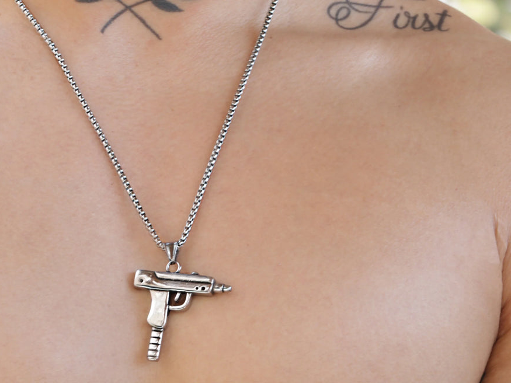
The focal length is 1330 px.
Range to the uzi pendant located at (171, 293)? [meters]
0.561

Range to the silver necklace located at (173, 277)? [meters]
0.560

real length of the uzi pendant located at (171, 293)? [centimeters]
4.8

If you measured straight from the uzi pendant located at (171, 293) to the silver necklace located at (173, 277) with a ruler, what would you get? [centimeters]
0.7

